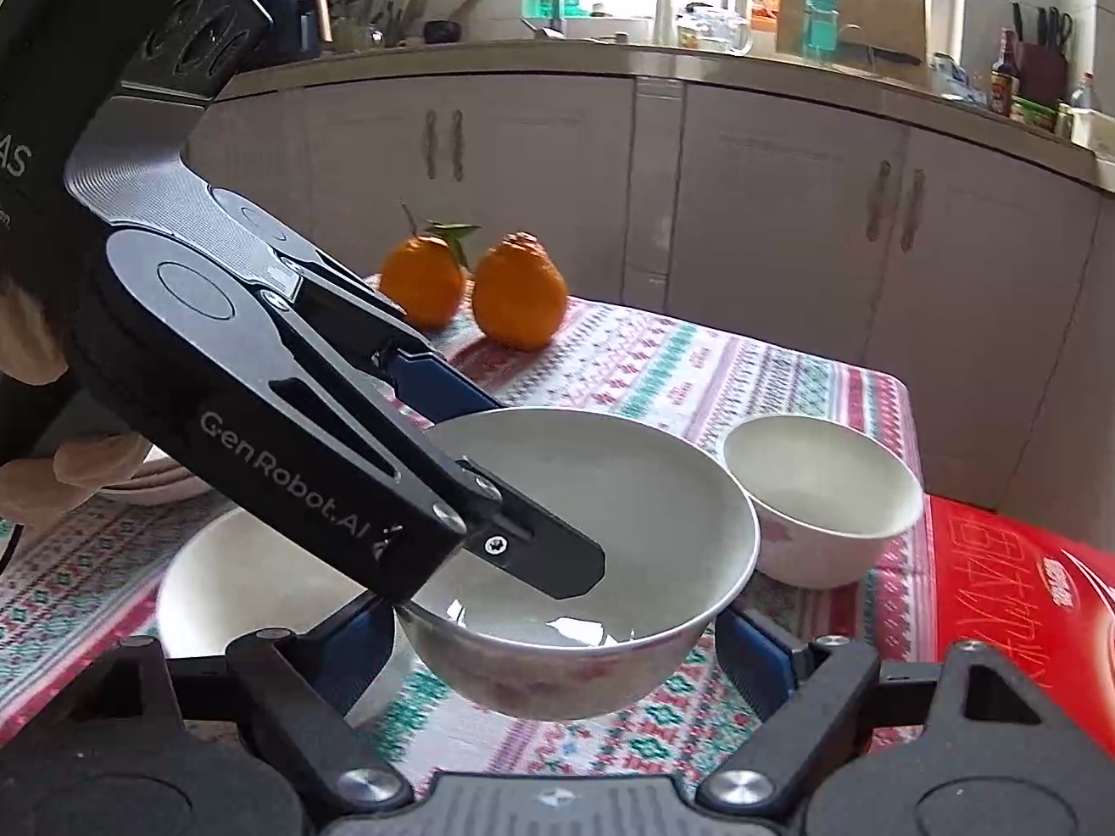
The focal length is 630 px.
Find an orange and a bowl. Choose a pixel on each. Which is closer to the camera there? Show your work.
Orange: at (518, 287), depth ≈ 48.1 cm
Bowl: at (829, 493), depth ≈ 33.6 cm
Depths: 33.6 < 48.1
Closer to the camera: bowl
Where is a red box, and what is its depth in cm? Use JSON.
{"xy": [1036, 593], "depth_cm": 30.5}
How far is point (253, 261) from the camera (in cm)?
13.2
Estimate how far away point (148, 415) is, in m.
0.08
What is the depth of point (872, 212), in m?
0.90
